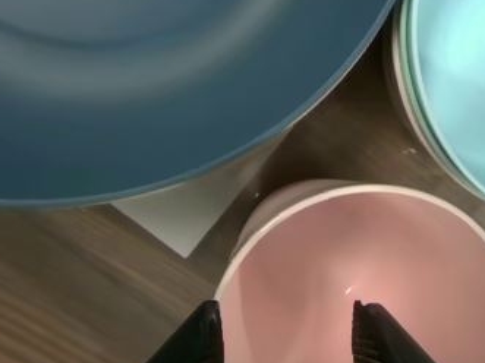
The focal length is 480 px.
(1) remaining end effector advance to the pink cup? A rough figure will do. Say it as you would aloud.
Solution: eight centimetres
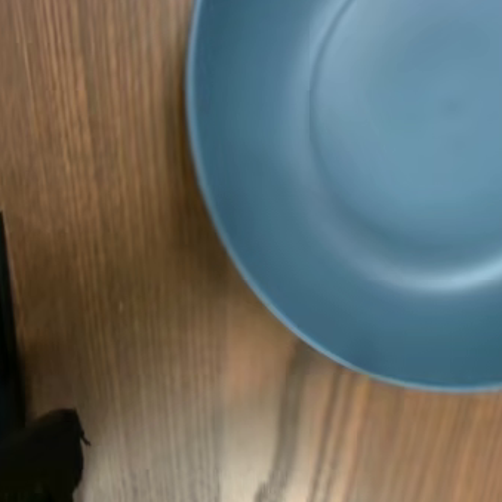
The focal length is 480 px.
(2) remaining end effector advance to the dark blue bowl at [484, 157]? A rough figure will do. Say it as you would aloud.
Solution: thirteen centimetres
